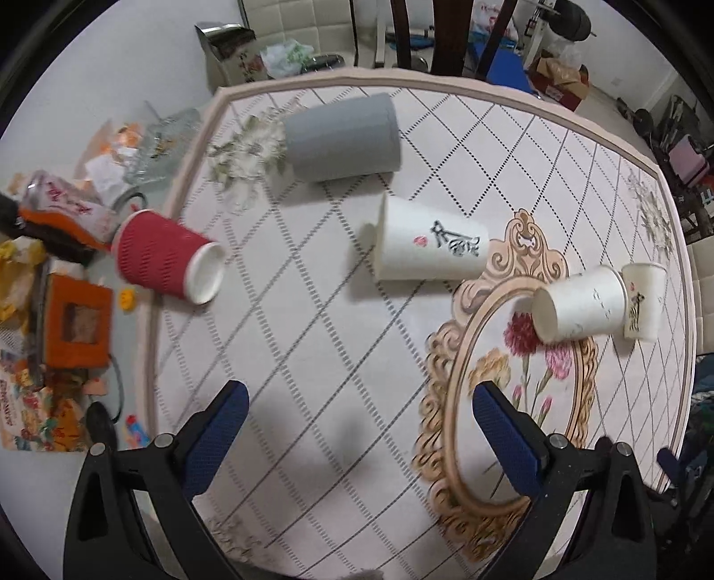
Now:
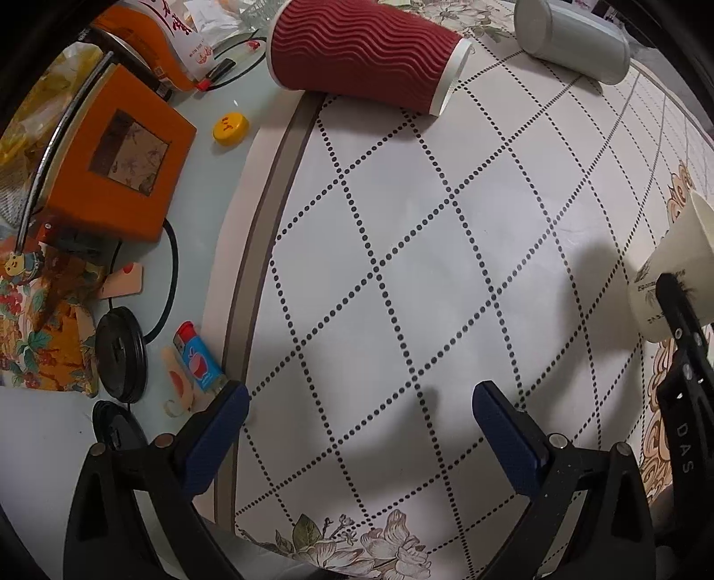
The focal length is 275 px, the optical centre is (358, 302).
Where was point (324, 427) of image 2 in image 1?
hidden
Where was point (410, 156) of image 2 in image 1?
[201, 327]
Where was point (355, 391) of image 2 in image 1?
hidden
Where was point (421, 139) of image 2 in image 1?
[206, 314]
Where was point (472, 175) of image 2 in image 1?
[232, 335]
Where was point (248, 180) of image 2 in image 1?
[140, 339]
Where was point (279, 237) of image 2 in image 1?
[156, 375]
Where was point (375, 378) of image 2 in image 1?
hidden
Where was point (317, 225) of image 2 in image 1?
[169, 370]
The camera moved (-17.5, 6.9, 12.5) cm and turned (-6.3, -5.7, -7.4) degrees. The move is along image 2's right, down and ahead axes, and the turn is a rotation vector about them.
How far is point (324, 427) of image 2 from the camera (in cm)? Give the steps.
In image 1: hidden, so can't triangulate
Depth by eye ~ 15.2 cm
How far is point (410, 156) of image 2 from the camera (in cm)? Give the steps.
In image 1: (201, 327)
Lens distortion: too large to triangulate
Depth by eye ~ 15.4 cm
